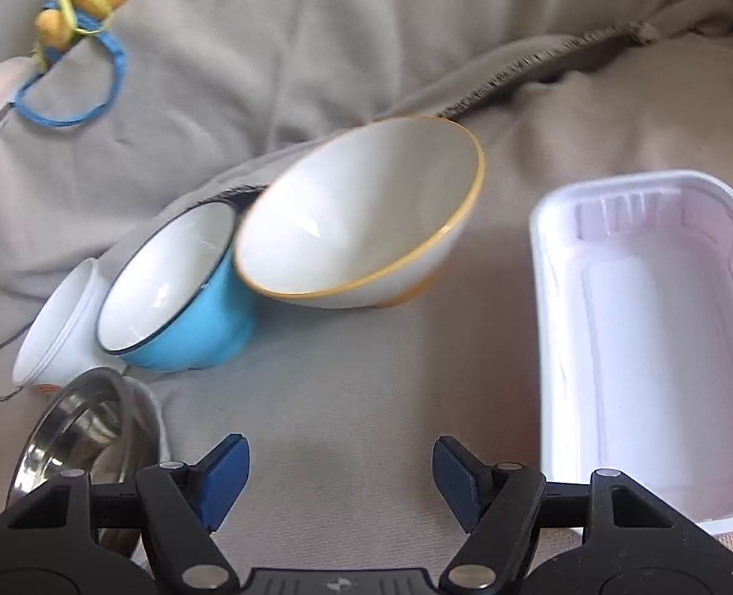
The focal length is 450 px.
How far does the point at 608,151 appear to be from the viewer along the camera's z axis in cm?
27.8

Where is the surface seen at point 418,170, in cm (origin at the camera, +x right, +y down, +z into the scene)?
(3.4, -8.2, 28.5)

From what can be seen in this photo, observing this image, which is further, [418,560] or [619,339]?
[619,339]

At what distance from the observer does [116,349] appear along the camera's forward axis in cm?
28.4

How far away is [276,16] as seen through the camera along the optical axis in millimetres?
397

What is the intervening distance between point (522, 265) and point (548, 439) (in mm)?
128

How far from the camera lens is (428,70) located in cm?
45.0

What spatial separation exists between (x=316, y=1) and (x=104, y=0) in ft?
0.792

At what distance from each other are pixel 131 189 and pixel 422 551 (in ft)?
1.722

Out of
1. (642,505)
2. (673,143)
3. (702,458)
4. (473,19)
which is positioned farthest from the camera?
(473,19)

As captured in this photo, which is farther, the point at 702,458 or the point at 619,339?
the point at 619,339

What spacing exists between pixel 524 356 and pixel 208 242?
250 mm

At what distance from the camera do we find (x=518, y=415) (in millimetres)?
199

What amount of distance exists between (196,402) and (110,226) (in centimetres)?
35.9

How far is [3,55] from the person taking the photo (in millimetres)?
511

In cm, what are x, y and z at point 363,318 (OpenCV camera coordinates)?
(-0.2, 1.3, 28.3)

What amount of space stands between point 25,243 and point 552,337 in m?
0.653

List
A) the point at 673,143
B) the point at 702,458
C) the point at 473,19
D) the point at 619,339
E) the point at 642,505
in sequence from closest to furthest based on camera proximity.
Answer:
the point at 642,505 < the point at 702,458 < the point at 619,339 < the point at 673,143 < the point at 473,19

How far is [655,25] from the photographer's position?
0.376m

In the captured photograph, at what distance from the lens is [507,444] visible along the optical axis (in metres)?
0.193

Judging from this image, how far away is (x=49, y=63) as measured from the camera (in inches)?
17.92

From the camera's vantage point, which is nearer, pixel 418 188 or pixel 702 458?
pixel 702 458

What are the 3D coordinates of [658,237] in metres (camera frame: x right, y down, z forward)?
(0.166, -0.037, 0.218)
